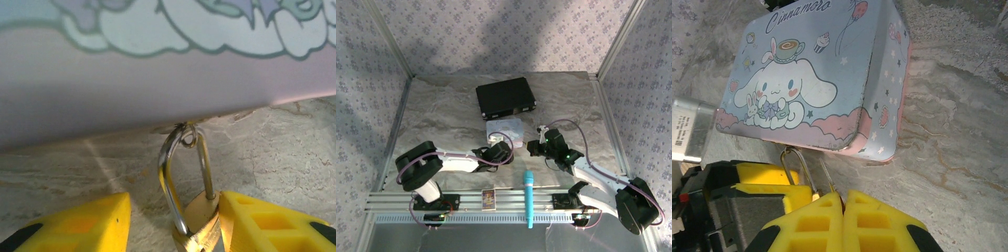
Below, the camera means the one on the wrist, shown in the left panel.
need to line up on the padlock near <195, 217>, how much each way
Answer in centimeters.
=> Right by 1.0 cm, down by 0.7 cm.
